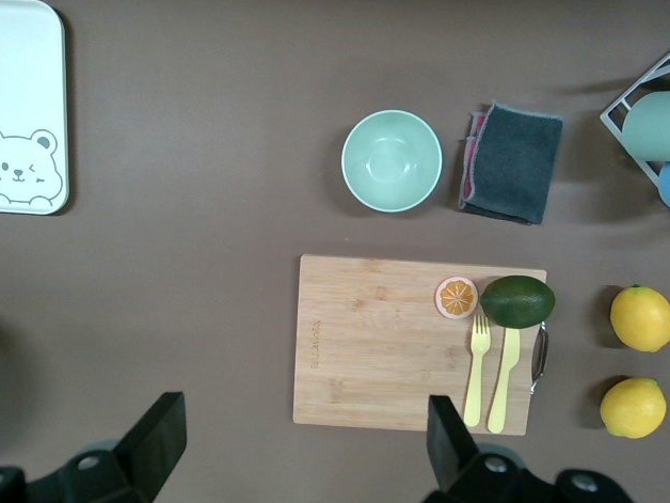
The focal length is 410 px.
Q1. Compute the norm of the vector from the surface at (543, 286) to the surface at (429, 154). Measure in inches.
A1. 8.4

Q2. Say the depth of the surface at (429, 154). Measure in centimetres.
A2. 50.2

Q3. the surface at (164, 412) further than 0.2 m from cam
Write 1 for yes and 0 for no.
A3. 0

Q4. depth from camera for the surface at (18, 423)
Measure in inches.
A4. 23.4

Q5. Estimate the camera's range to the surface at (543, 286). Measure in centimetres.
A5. 49.7

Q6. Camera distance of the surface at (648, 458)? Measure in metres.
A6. 0.587

